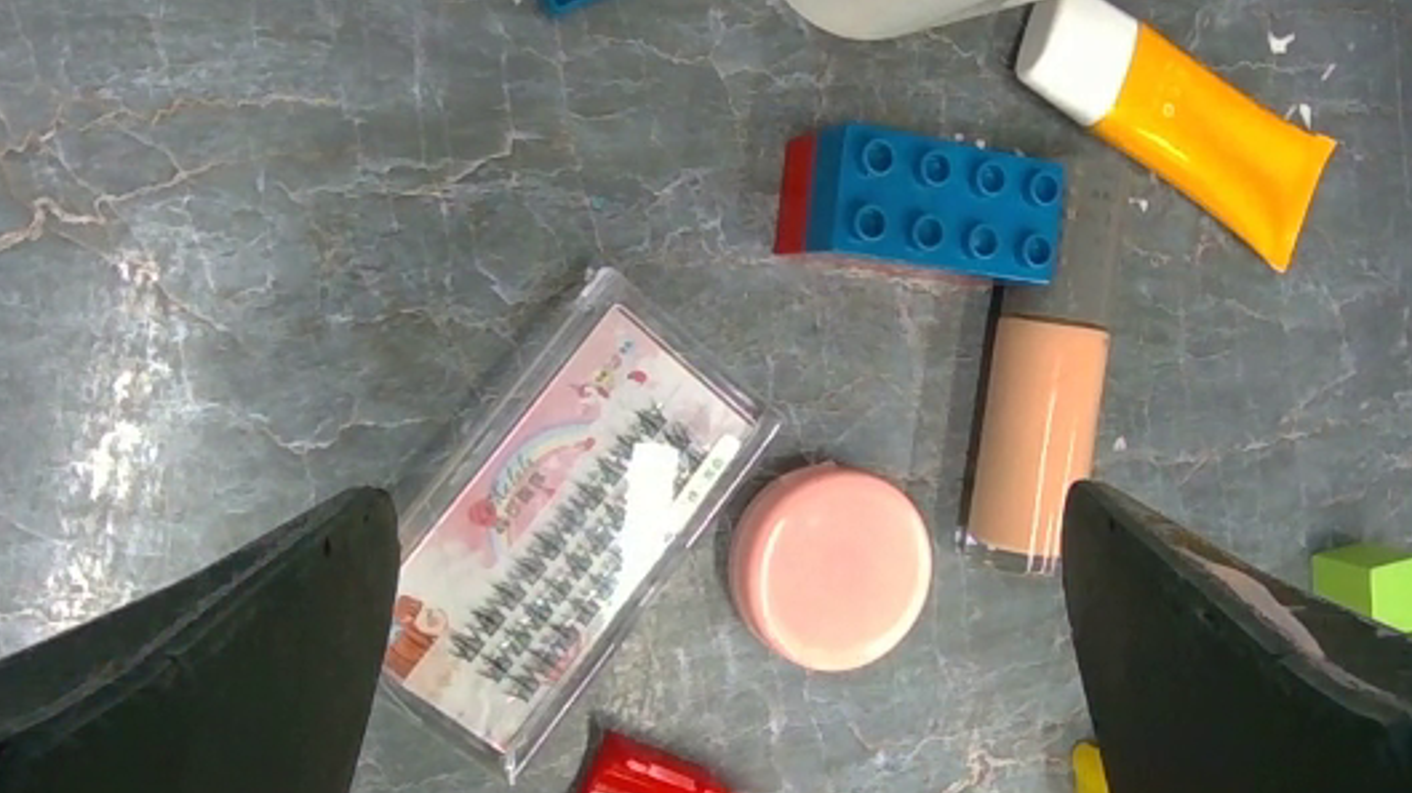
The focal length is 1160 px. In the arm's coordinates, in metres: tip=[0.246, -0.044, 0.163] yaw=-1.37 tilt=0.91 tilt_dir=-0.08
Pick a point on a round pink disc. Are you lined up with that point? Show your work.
Round pink disc: pixel (834, 546)
Going straight down, the gripper lands at: (526, 426)
Gap right in the picture: about 0.079 m
Gap up in the picture: about -0.033 m
Picture right, in the arm's axes = (cos(yaw), sin(yaw)) = (cos(-1.37), sin(-1.37)) = (0.199, -0.980)
Picture up, in the arm's axes = (-sin(yaw), cos(yaw)) = (0.980, 0.199)
Move = gap right * picture right + gap up * picture up = 0.079 * (0.199, -0.980) + (-0.033) * (0.980, 0.199) = (-0.017, -0.084) m
Goal = tip + move = (0.246, -0.044) + (-0.017, -0.084) = (0.229, -0.128) m
Length of the move = sqrt((-0.017)^2 + (-0.084)^2) = 0.086 m
Lined up (within 0.02 m)? 0.086 >= 0.02, so no
